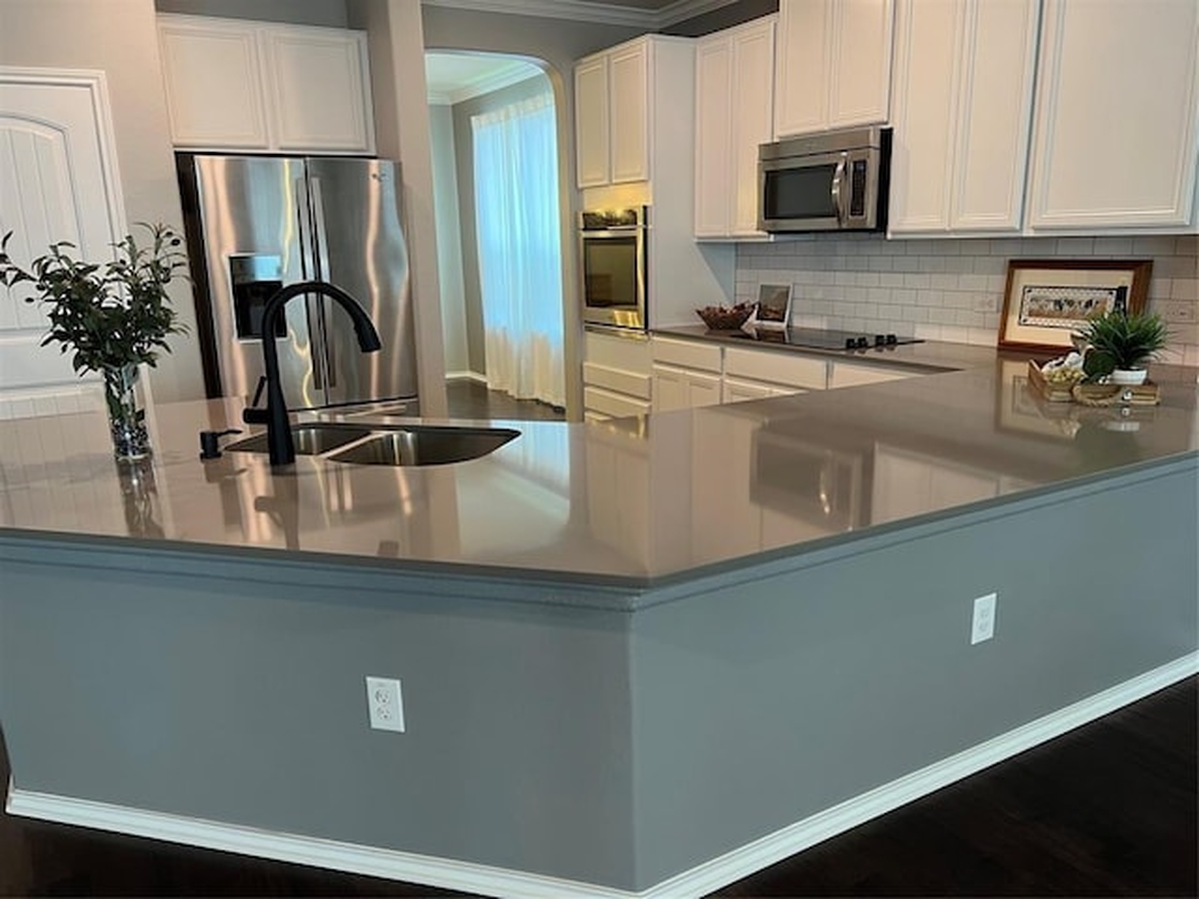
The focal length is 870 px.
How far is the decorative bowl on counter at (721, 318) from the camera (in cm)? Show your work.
Edge pixels: (696, 314), (754, 309)
True size ≈ 33.5 cm
Size in the image = sqrt((754 - 696)^2 + (314 - 309)^2) = 58 px
Distance from the camera = focal length * true size / size in the image = 870 * 33.5 / 58 = 502.5 cm
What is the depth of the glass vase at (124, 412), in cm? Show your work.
Edge pixels: (121, 367), (134, 459)
True size ≈ 23.1 cm
Size in the image = sqrt((134 - 121)^2 + (459 - 367)^2) = 93 px
Distance from the camera = focal length * true size / size in the image = 870 * 23.1 / 93 = 216.1 cm
